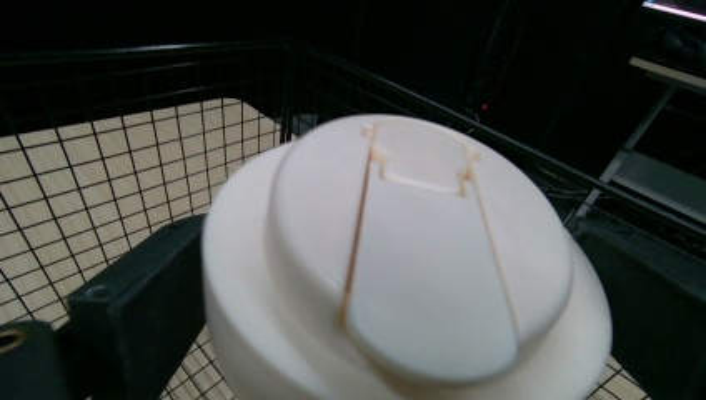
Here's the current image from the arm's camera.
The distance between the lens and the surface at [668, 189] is 1433 mm.
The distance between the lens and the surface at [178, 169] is 365 mm.
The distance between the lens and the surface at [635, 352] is 71 mm.
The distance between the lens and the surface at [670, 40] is 968 mm.
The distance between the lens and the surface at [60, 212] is 292 mm.
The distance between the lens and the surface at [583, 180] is 145 mm.
